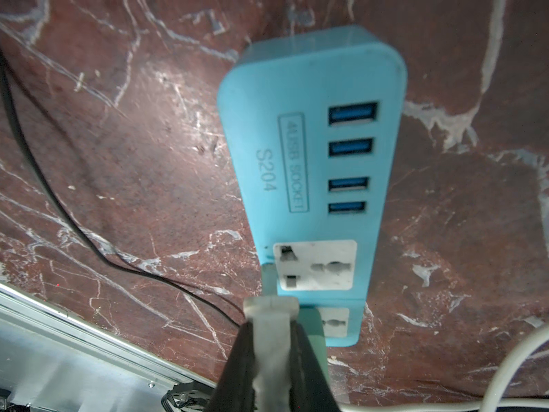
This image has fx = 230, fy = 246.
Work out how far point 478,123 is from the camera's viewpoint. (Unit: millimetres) About 91 mm.
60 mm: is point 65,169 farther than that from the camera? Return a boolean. True
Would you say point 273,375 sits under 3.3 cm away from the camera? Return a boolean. False
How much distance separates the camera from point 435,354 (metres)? 0.22 m.
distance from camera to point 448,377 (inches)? About 10 in.
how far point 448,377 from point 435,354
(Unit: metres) Roughly 0.07 m in a straight line.
